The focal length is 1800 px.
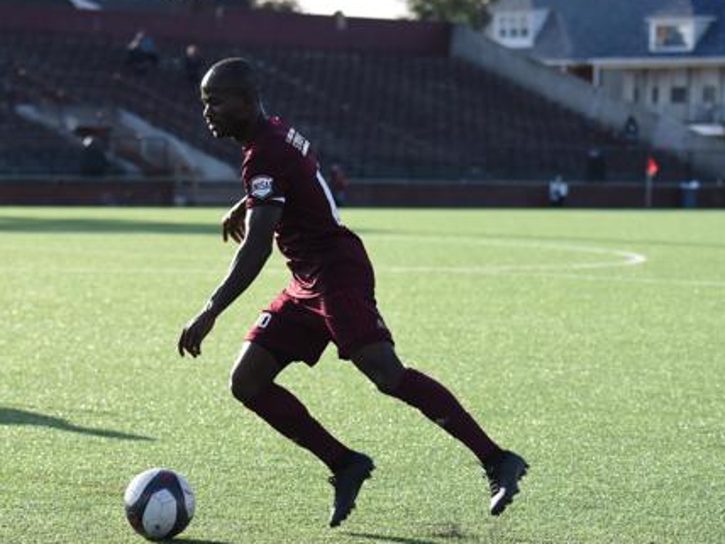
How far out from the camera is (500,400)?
11.3m

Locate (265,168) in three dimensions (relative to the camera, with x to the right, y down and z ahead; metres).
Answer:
(-0.39, -0.42, 7.24)

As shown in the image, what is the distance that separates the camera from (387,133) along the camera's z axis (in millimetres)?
62172

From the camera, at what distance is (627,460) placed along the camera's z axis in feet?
30.2

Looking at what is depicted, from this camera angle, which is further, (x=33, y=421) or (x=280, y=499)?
(x=33, y=421)

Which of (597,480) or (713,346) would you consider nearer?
(597,480)

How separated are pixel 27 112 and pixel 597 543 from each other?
4927 cm

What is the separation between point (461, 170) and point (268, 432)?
50088 mm

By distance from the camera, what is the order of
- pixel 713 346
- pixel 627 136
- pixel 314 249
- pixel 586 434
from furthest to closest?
pixel 627 136 → pixel 713 346 → pixel 586 434 → pixel 314 249

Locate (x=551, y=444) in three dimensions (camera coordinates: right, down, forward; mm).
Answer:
(1009, 923, 9636)

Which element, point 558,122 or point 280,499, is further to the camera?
point 558,122

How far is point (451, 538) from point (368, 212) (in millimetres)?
41503

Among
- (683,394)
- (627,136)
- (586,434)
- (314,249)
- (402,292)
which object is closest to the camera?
(314,249)

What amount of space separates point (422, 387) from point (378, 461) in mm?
1686

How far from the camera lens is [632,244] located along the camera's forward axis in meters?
31.9

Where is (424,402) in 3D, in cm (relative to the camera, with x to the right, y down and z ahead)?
(26, 54, 745)

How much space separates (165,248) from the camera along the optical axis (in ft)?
92.4

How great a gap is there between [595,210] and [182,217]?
17.3m

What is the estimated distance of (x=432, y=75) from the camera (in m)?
69.3

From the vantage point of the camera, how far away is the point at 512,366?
13193 mm

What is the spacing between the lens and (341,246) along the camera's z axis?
7468 millimetres

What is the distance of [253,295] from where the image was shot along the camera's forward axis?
19946 millimetres

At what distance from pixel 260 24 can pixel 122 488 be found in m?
60.9
